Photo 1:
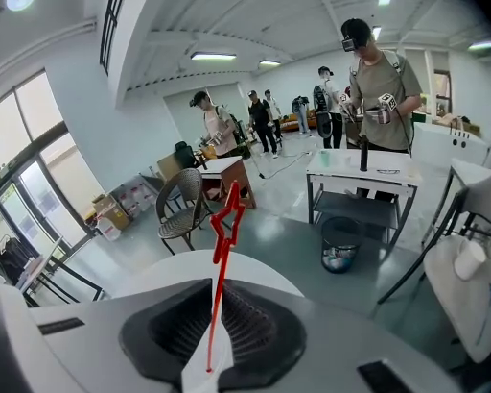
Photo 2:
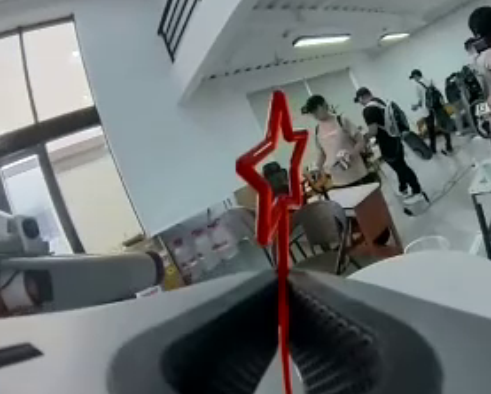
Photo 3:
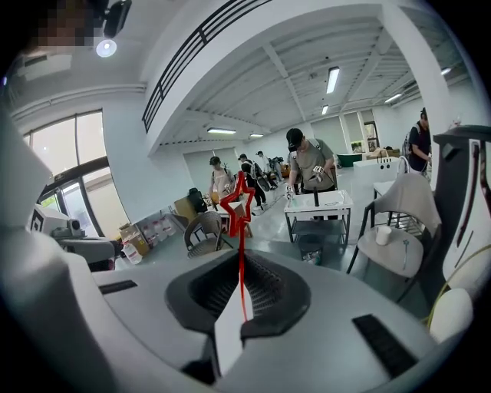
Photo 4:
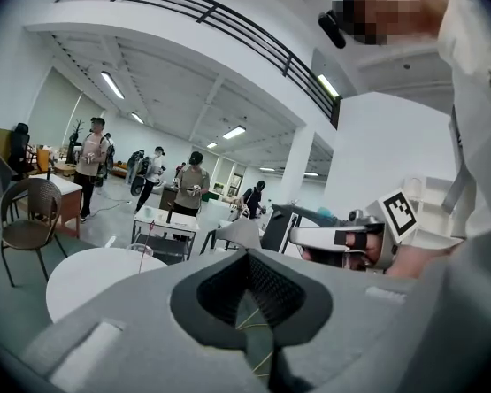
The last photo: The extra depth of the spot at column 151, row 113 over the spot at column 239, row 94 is 1.72m.
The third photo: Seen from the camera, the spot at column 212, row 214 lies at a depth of 1.33m.
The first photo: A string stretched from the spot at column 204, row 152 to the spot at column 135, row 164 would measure 1.76m.
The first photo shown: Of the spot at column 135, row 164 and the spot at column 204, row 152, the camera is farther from the spot at column 204, row 152.
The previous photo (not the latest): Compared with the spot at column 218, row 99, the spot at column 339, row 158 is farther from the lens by 2.40m.
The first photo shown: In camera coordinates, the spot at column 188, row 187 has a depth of 1.15m.
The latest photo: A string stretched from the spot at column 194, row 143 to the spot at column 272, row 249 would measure 5.32m.
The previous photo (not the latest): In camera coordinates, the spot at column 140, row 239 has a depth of 2.03m.
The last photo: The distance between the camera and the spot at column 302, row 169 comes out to 1.92m.
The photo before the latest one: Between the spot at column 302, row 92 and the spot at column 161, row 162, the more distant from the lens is the spot at column 161, row 162.
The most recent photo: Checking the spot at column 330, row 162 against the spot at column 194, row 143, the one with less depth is the spot at column 330, row 162.
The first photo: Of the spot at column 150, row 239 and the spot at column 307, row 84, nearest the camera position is the spot at column 150, row 239.
